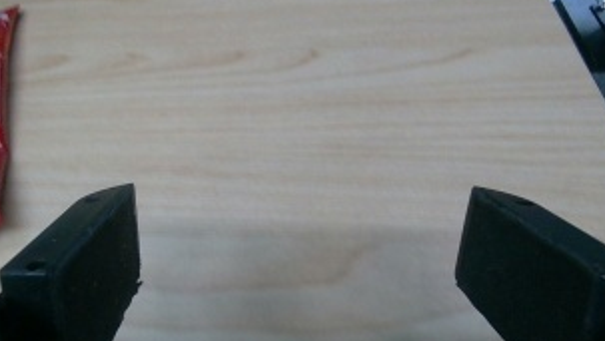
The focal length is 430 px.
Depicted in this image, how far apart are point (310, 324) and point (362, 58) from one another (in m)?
0.12

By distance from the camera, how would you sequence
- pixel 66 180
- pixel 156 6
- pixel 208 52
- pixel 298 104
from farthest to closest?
pixel 156 6
pixel 208 52
pixel 298 104
pixel 66 180

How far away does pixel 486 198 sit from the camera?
0.09 metres

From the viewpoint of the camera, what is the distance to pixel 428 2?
0.22m

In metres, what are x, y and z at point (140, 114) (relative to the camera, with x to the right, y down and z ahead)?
(-0.066, -0.023, 0.173)

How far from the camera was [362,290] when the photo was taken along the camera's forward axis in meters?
0.13

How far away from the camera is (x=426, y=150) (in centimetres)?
16.1

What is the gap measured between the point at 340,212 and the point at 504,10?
0.14 meters

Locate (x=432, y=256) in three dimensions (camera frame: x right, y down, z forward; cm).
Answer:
(3.9, 2.6, 13.5)

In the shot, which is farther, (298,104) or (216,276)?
(298,104)

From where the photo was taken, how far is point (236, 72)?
0.19 metres

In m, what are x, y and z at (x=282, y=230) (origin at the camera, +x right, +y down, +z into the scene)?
(-0.007, 0.019, 0.140)

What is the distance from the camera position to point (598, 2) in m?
1.28

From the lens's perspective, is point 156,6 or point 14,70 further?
point 156,6

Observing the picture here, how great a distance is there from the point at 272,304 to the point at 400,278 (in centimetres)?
3.9

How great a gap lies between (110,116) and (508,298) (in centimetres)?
15.4

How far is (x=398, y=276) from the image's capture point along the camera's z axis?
13.1cm

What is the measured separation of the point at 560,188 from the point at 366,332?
8.3cm

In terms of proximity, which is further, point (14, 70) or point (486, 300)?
point (14, 70)

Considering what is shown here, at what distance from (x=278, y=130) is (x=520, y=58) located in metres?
0.11

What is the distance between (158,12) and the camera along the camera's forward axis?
0.717 feet

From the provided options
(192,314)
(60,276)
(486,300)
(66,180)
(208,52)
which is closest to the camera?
(60,276)

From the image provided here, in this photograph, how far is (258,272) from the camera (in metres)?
0.13
